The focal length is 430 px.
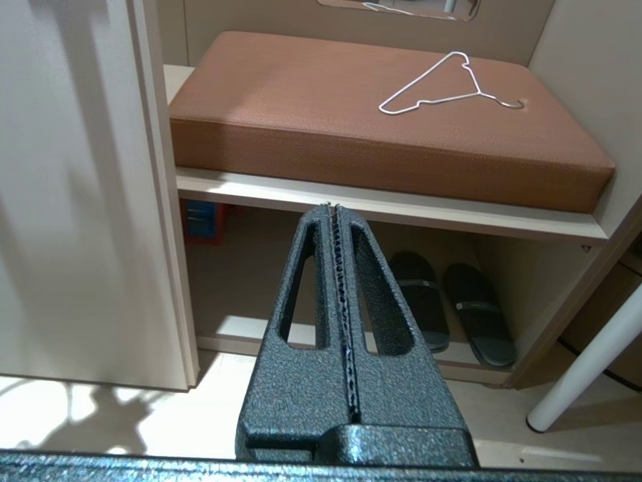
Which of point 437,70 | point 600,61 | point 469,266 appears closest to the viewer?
point 600,61

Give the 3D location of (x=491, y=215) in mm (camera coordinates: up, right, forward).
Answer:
(39, 260, 687)

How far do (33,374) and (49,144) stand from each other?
22.09 inches

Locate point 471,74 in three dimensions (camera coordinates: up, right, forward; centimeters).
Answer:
(33.3, 29.8, 89.0)

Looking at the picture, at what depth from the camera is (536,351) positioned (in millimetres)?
876

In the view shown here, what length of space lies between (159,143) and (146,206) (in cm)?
9.5

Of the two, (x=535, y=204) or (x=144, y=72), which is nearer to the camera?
(x=144, y=72)

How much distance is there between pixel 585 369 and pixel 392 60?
0.679 metres

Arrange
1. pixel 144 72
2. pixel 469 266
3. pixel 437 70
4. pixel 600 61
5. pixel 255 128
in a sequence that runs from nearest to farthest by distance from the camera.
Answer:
pixel 144 72
pixel 255 128
pixel 600 61
pixel 437 70
pixel 469 266

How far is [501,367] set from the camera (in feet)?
2.987

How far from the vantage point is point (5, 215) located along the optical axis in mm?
562

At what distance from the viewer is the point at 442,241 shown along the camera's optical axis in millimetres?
1187

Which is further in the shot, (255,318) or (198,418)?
(255,318)

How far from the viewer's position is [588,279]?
2.430 feet

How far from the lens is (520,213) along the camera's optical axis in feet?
2.298

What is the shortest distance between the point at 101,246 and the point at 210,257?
0.460m

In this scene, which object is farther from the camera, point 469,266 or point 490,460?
point 469,266

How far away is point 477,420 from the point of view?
2.978ft

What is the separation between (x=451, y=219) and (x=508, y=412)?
0.506 m

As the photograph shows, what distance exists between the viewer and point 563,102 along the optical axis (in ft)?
2.803

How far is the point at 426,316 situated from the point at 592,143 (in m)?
0.447

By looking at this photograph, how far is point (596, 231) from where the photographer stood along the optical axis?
2.275 feet

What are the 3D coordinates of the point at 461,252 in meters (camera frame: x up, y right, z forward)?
(-0.029, 0.362, 1.163)
